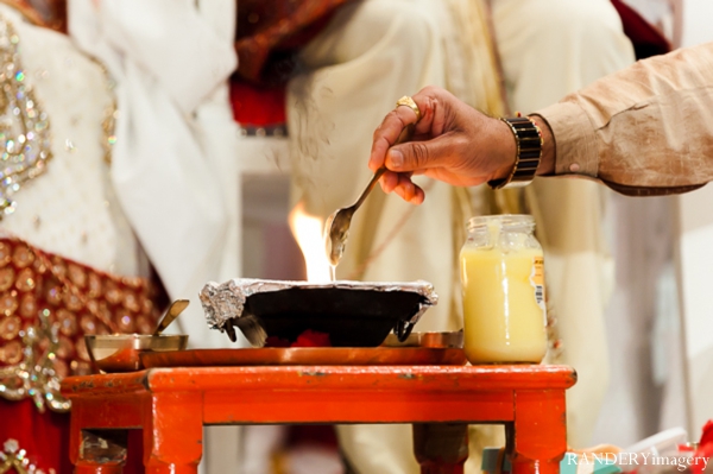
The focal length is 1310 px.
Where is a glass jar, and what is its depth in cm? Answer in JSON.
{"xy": [503, 291], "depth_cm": 120.5}
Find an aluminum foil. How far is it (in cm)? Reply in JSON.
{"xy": [243, 288], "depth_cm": 113.8}
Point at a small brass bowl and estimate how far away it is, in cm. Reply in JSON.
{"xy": [128, 349], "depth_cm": 119.0}
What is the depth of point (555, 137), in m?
1.478
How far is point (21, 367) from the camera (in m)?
1.611
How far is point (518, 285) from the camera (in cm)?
120.6
